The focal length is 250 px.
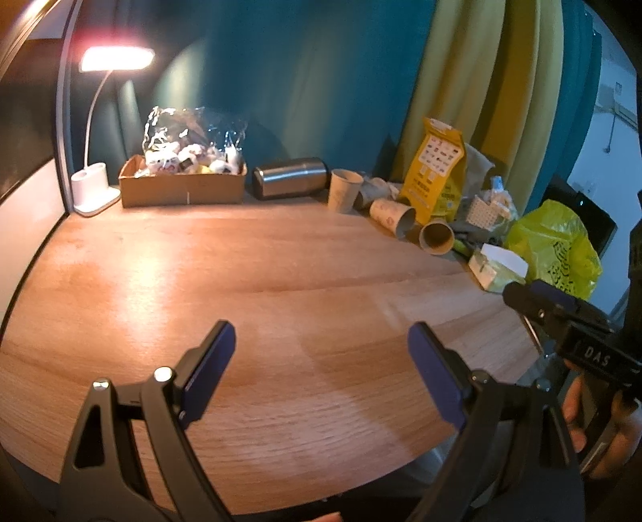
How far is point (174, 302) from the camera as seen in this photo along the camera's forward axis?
25.4 cm

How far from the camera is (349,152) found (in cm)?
59.7

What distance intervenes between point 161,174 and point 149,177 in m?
0.023

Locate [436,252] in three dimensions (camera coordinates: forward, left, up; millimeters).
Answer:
(486, -250, 17)

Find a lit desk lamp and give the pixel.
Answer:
(96, 177)

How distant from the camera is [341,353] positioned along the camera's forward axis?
26.2 cm

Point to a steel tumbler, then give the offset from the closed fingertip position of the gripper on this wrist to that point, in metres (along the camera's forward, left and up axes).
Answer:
[291, 177], offset (0.363, 0.059, 0.209)

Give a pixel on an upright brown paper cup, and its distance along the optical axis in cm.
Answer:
(342,190), 49.7 cm

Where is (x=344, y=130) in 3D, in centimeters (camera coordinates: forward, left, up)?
(55.3, -6.2, 32.4)

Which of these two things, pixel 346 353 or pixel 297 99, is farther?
pixel 297 99

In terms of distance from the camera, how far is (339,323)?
0.295m

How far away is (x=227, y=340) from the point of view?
10.4cm

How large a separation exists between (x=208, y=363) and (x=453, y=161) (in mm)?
590

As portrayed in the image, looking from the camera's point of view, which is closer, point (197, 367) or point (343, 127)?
point (197, 367)

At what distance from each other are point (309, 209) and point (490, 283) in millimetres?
410

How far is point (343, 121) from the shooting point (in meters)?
0.535

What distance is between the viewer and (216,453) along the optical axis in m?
0.145

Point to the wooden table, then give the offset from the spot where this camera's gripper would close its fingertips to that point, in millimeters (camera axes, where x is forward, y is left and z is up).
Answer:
(257, 281), offset (187, 82, 7)

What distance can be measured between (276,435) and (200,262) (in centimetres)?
24.4

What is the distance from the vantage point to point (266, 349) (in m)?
0.244

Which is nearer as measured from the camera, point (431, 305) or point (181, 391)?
point (181, 391)
